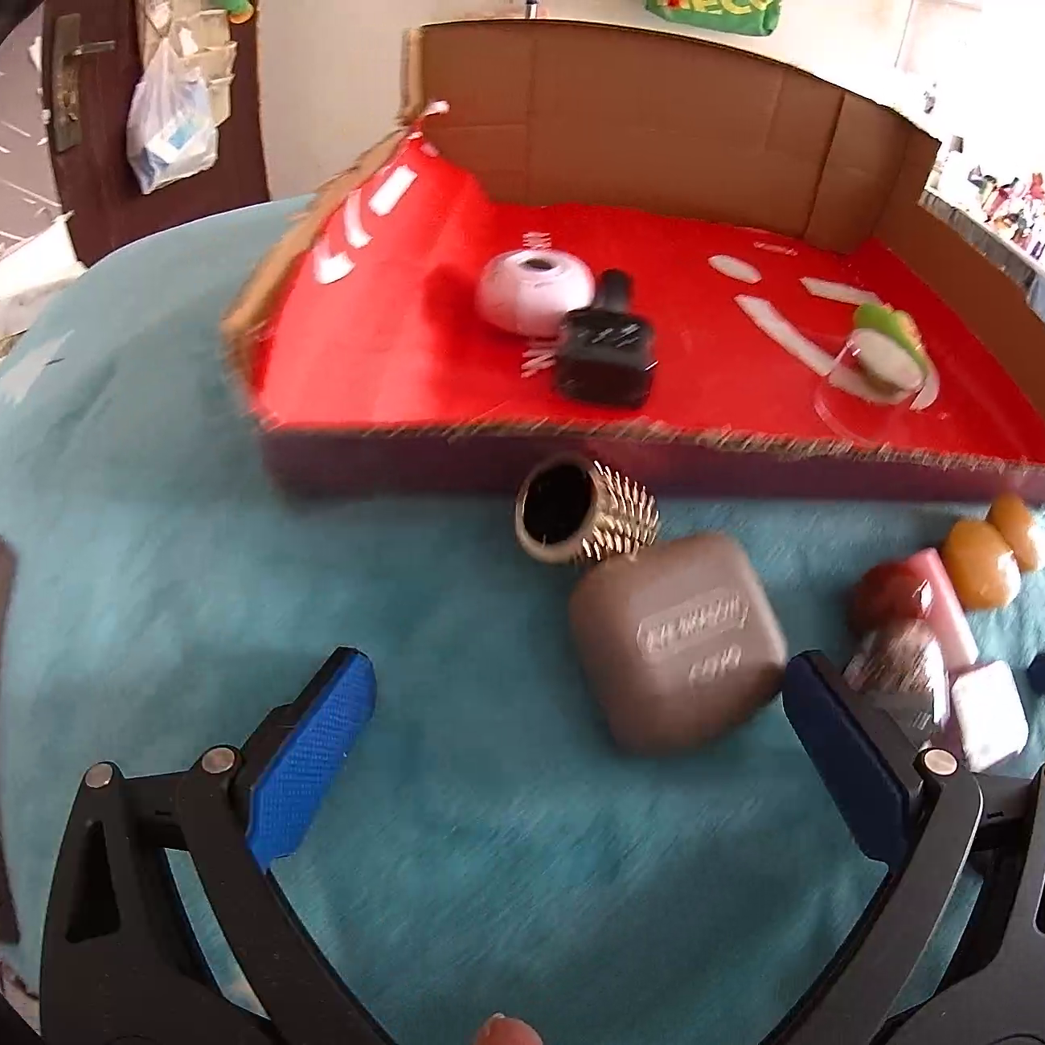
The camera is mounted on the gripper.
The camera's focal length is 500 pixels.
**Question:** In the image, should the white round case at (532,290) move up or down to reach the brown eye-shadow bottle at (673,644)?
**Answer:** down

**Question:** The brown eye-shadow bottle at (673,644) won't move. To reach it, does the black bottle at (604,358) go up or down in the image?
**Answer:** down

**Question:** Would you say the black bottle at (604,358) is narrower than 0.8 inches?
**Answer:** no

